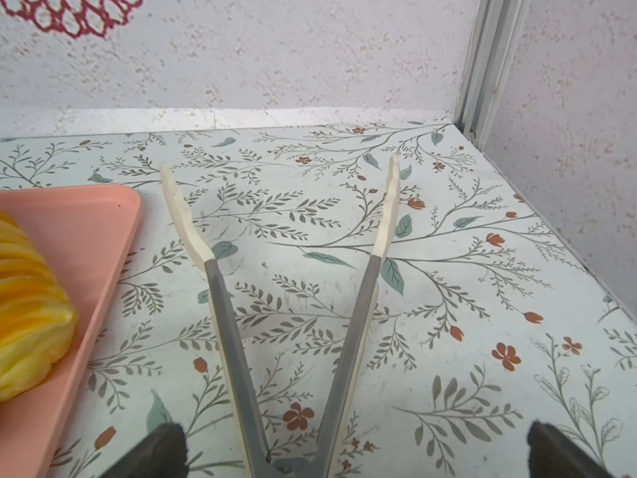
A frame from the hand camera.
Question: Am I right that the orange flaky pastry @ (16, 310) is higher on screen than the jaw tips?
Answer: Yes.

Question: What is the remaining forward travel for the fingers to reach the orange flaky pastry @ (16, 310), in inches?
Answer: 3.2 inches.

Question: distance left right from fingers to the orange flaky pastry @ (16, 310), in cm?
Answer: Left by 16.4 centimeters.

